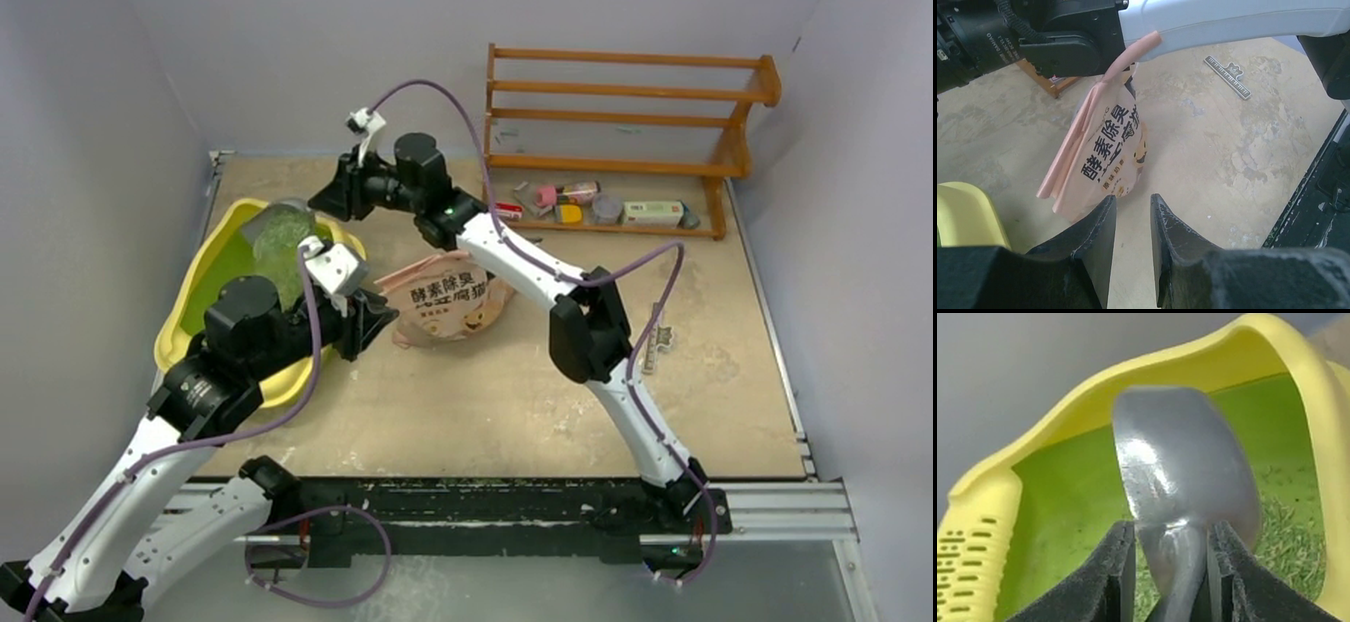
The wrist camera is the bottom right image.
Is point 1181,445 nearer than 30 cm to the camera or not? Yep
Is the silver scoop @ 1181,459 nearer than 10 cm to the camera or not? Nope
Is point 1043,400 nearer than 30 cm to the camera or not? Nope
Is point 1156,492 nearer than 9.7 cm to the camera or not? Nope
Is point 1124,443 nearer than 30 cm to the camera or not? Yep
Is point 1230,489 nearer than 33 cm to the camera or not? Yep
